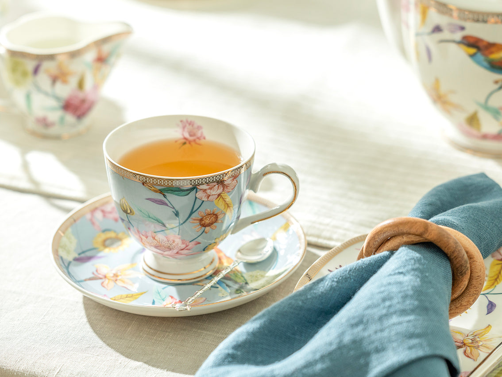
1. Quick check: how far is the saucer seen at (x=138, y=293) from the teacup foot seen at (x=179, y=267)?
3 centimeters
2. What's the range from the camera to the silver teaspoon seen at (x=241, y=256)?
55 centimeters
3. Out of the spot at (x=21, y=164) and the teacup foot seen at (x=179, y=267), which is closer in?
The teacup foot seen at (x=179, y=267)
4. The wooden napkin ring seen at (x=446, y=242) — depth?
46 centimeters
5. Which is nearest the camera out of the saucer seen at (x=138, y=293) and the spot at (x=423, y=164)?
The saucer seen at (x=138, y=293)
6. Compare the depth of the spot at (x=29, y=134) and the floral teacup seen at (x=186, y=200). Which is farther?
The spot at (x=29, y=134)
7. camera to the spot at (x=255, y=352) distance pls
44 centimeters
